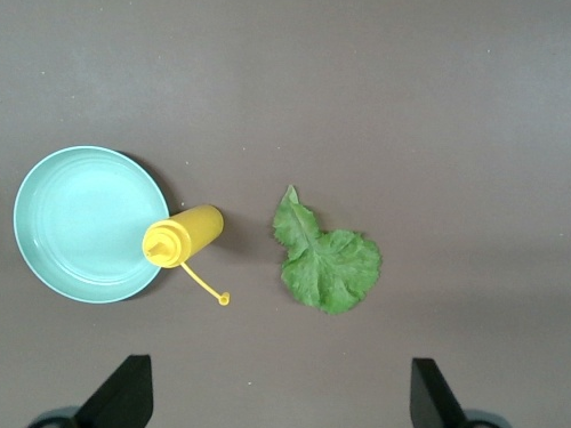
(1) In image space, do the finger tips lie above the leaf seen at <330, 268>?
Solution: No.
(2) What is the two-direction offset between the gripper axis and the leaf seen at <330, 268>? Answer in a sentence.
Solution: In the end effector's frame, pointing the fingers straight at the leaf seen at <330, 268> calls for a shift of 34 millimeters to the right and 63 millimeters down.
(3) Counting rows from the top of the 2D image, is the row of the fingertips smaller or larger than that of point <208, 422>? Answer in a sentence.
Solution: The row number is smaller for the fingertips.
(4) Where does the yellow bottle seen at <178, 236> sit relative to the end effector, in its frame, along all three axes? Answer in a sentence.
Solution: You'd move 115 millimeters to the left, 2 millimeters up and 257 millimeters forward.
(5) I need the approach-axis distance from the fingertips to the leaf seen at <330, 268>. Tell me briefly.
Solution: Roughly 388 millimeters.
